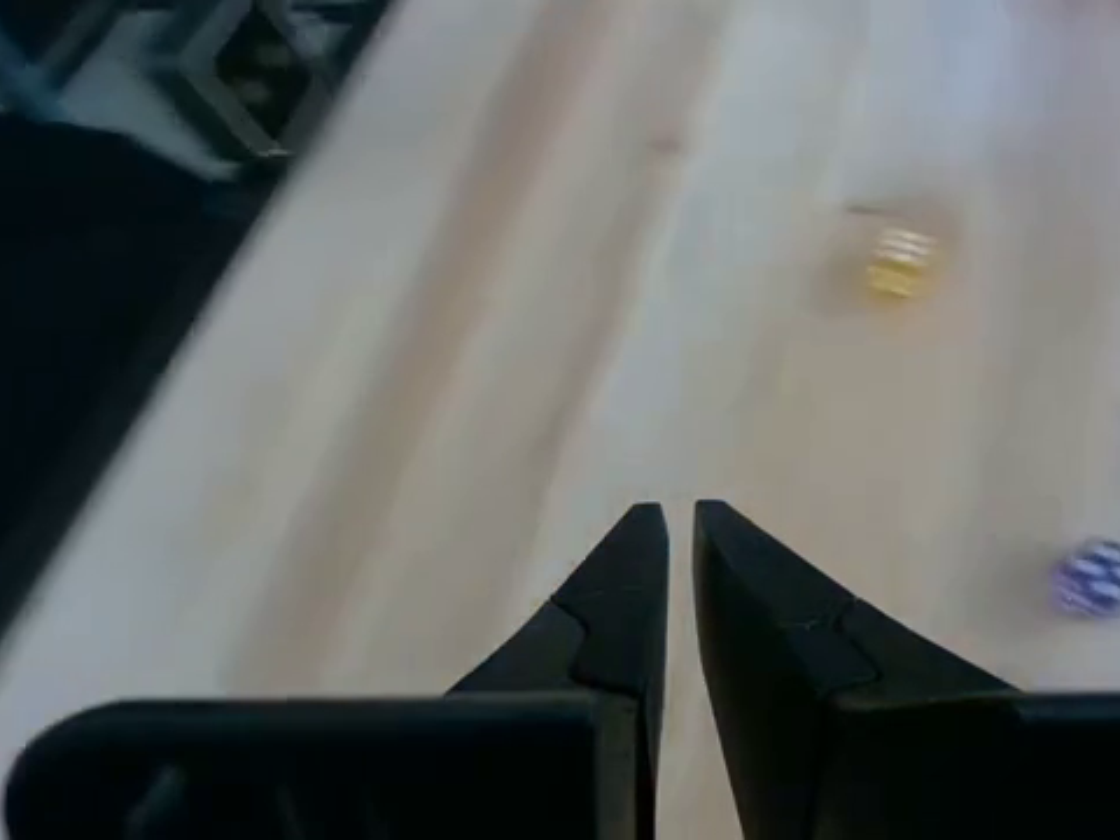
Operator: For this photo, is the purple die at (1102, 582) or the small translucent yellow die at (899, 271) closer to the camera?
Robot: the purple die
